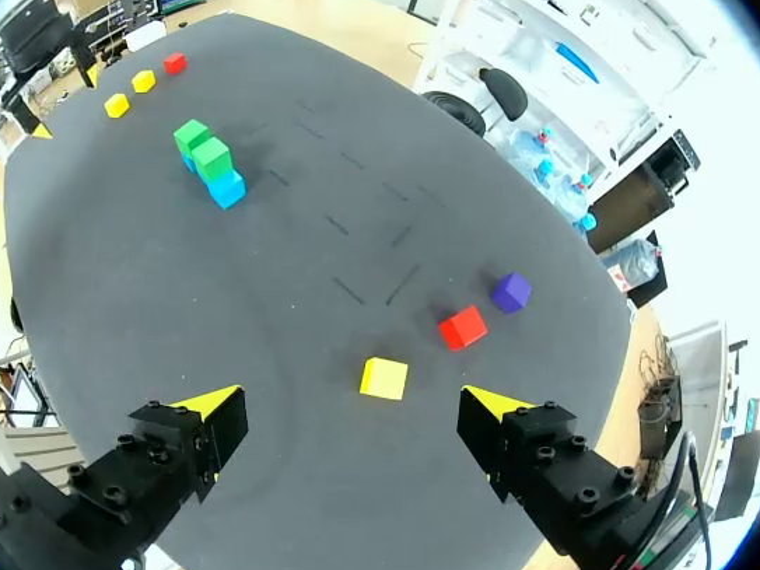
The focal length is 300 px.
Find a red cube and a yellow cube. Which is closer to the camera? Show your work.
Red cube: pixel (463, 328), depth ≈ 25.9 cm
Yellow cube: pixel (384, 380), depth ≈ 23.1 cm
Compare the depths: 23.1 < 25.9
Closer to the camera: yellow cube
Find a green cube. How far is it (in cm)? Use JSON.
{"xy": [212, 157], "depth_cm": 23.5}
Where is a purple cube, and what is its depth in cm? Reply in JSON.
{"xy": [511, 296], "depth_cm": 28.3}
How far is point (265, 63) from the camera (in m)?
0.39
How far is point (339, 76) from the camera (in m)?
0.40
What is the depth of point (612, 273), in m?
1.26
